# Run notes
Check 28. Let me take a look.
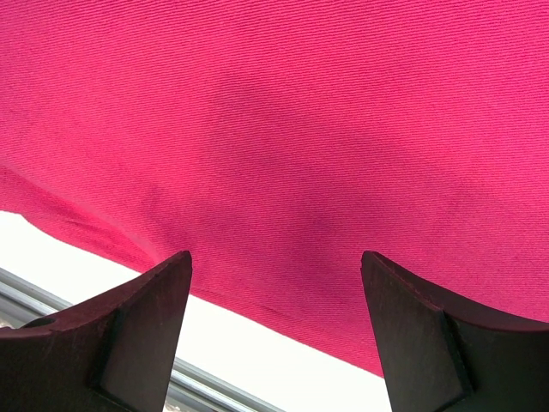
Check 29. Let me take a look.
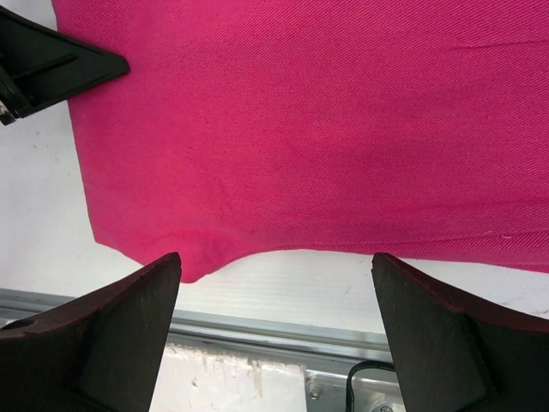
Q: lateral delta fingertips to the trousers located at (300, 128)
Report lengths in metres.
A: right by 0.018 metres
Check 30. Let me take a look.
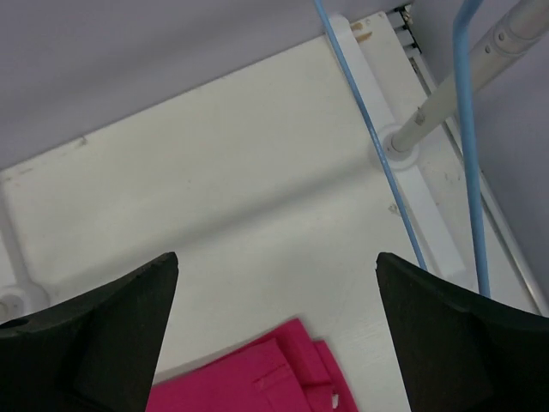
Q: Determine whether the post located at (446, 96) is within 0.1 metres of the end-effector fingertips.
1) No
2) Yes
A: 1) No
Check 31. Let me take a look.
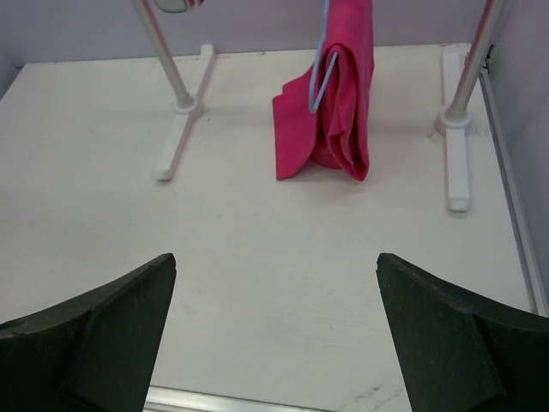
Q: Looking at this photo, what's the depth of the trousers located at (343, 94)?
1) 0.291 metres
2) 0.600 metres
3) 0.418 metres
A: 3) 0.418 metres
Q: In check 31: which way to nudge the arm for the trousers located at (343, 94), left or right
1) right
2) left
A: 1) right
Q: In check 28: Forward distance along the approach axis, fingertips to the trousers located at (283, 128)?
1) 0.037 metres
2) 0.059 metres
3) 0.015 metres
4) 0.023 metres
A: 2) 0.059 metres
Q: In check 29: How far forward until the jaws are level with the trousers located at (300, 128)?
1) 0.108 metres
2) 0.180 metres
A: 1) 0.108 metres
